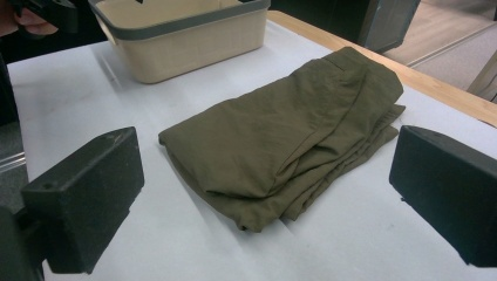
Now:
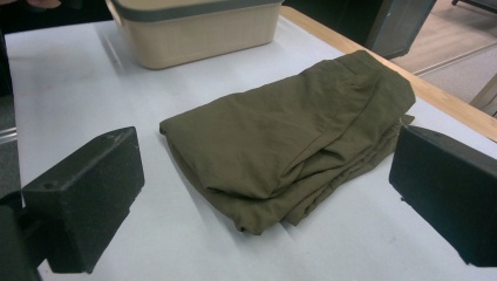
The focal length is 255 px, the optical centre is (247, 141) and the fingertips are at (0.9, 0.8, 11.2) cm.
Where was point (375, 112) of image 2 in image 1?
[365, 105]
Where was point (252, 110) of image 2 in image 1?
[246, 114]
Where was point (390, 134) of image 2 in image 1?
[382, 125]
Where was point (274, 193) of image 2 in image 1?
[272, 191]
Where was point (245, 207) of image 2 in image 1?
[244, 207]
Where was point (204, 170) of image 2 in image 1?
[203, 175]
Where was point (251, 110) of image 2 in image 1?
[245, 114]
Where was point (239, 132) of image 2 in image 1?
[235, 136]
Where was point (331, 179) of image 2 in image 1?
[326, 173]
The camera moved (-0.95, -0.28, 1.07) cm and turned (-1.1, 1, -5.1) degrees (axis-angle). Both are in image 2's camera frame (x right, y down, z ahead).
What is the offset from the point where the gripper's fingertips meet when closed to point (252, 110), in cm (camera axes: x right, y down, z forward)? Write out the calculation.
In image 1: (246, 114)
Lens distortion: small
Corrected for the turn = (246, 114) rotated by (1.1, -1, 5.1) degrees = (244, 109)
Parallax in x = 244 - 252 = -8 px, too small to triangulate
Depth by eye: about 30.6 cm
Right of the camera = (x - centre x) * depth / focal length = (252 - 247) * 30.6 / 255 = 0.6 cm
Down from the camera = (y - centre y) * depth / focal length = (110 - 141) * 30.6 / 255 = -3.7 cm
From the fingertips = (right, down, depth) - fingertips = (0.6, -3.7, 30.6) - (0.9, 0.8, 11.2) = (-0.3, -4.5, 19.4) cm
Between the fingers? no
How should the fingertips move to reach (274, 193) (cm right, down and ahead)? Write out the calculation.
In image 1: (272, 191)
Lens distortion: small
Corrected for the turn = (272, 191) rotated by (1.1, -1, 5.1) degrees = (263, 188)
Parallax in x = 263 - 274 = -11 px
Pixels from centre = 263 - 247 = 16 px
Depth = (focal length * move right - pixels from centre * move ahead) / parallax = (255 * (-0.95) - 16 * 1.07) / (-11) = (-242.25 - 17.12) / (-11) = -259.37 / (-11) = 23.6 cm
Right of the camera = (x - centre x) * depth / focal length = (274 - 247) * 23.6 / 255 = 2.5 cm
Down from the camera = (y - centre y) * depth / focal length = (193 - 141) * 23.6 / 255 = 4.8 cm
From the fingertips = (right, down, depth) - fingertips = (2.5, 4.8, 23.6) - (0.9, 0.8, 11.2) = (1.6, 4.0, 12.4) cm
Between the fingers? no
